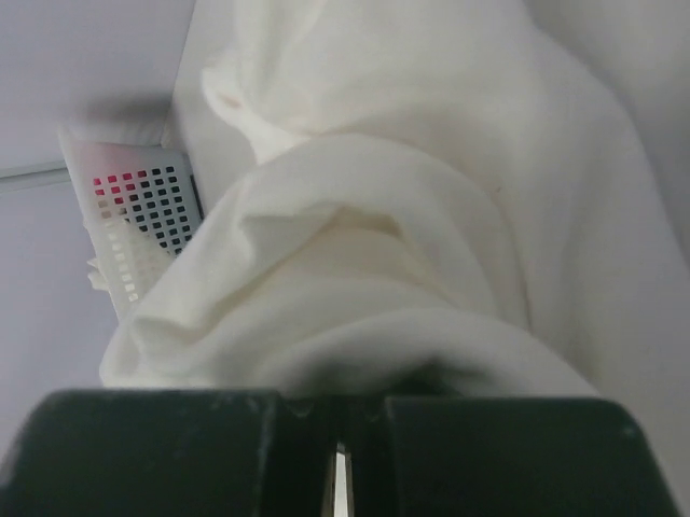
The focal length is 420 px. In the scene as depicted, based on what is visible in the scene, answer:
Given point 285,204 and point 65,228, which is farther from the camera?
point 65,228

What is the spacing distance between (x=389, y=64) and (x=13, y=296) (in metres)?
0.77

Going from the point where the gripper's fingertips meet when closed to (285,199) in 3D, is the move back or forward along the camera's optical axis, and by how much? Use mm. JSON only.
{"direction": "back", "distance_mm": 61}

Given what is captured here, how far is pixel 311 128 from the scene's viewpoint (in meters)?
0.10

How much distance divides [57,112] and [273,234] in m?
0.43

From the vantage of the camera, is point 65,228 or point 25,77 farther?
point 65,228

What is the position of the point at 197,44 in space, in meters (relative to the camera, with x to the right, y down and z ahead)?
(-0.100, -0.148, 0.281)

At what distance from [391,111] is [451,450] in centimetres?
7.9

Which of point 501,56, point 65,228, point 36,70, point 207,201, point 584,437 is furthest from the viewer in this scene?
point 65,228

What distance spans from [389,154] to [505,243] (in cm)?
3.0

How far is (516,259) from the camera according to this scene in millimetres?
86

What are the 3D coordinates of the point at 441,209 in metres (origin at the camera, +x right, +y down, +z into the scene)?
(0.020, -0.011, 0.086)

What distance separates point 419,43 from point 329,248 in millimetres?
45

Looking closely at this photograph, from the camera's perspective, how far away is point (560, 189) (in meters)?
0.08

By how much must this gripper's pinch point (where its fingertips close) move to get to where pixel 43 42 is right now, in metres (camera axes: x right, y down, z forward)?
(-0.189, -0.157, 0.113)

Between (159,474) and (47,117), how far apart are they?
0.51 m

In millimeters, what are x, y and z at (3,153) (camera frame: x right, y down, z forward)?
(-428, -138, 520)

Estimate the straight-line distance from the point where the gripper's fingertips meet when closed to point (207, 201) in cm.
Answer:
30.1

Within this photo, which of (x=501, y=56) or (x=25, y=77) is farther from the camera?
(x=25, y=77)

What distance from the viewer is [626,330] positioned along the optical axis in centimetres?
7.3

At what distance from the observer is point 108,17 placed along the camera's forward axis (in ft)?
0.82

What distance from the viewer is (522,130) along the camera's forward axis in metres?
0.08

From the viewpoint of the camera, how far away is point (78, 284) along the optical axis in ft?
2.24

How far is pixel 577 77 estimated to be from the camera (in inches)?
2.76

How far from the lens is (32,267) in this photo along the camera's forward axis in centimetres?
65.2

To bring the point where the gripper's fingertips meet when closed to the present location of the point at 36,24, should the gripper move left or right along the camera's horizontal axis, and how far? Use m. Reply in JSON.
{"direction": "left", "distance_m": 0.177}

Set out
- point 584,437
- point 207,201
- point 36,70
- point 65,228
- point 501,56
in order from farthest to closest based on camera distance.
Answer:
point 65,228 → point 207,201 → point 36,70 → point 501,56 → point 584,437
